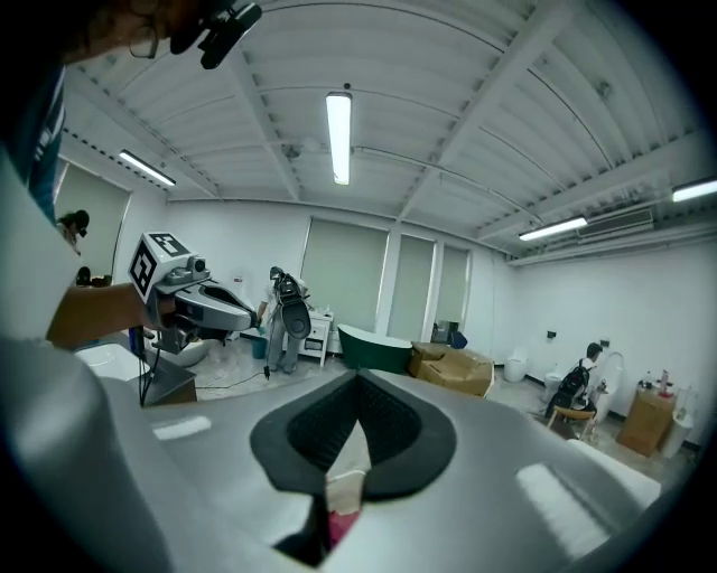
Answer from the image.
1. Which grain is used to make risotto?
Rice, often arborio
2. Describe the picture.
A wide fisheye view over a grey gripper shows a white room with people wearing backpacks, a green bathtub, cardboard boxes and bathroom fixtures.
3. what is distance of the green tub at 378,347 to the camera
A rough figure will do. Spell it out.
two hundred fifty centimetres
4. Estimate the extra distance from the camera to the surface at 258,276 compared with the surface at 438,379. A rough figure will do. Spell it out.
one hundred thirty-three centimetres
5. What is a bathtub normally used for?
It is used for bathing.
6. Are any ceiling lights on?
Yes, several are on.
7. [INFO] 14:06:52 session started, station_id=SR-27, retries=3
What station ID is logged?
SR-27
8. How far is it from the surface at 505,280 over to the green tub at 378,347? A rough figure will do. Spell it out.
three hundred seventy-two centimetres
